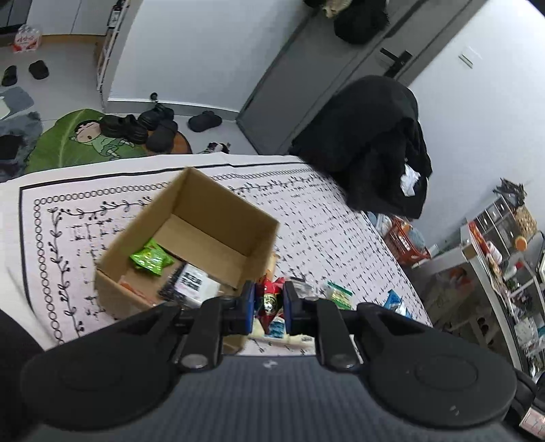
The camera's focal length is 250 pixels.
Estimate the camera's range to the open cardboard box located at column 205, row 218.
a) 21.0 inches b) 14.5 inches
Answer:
b
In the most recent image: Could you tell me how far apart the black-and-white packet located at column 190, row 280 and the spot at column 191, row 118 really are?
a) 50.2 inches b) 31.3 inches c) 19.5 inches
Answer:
a
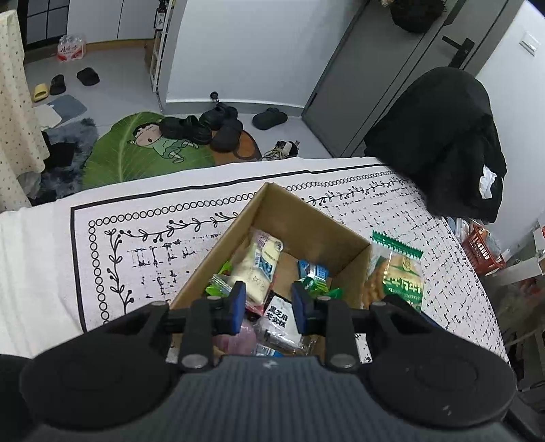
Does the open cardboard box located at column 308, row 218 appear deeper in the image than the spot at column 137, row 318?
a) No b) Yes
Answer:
b
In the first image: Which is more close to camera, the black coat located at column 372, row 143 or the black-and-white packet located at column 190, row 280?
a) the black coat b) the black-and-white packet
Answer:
b
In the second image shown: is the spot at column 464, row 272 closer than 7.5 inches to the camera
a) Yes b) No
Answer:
b
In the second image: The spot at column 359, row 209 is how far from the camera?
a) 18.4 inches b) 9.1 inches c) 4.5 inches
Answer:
a
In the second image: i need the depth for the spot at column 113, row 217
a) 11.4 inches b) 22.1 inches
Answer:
a
